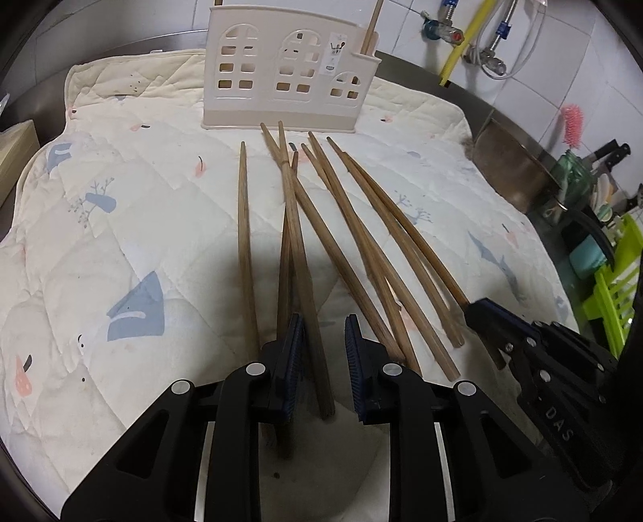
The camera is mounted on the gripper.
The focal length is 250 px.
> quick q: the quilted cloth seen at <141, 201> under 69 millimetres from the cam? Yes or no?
no
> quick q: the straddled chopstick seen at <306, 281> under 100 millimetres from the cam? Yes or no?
no
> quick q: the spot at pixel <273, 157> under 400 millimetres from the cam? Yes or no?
yes
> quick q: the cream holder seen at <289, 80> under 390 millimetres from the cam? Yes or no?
yes
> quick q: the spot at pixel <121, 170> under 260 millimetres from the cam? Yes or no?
yes
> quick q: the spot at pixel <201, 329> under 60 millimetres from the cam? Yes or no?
no
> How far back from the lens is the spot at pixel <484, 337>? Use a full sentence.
The camera is separated from the spot at pixel <484, 337> by 121 millimetres.
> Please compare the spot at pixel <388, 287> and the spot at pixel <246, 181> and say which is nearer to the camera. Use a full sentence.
Of the spot at pixel <388, 287> and the spot at pixel <246, 181>, the camera is closer to the spot at pixel <388, 287>.
